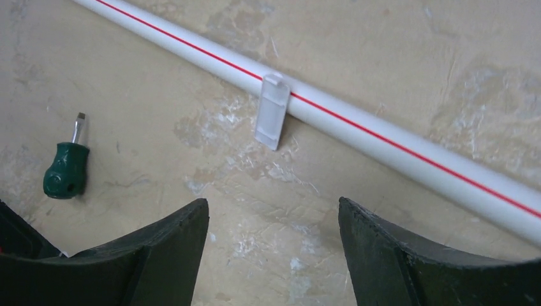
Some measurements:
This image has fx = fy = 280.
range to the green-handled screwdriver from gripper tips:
0.26 m
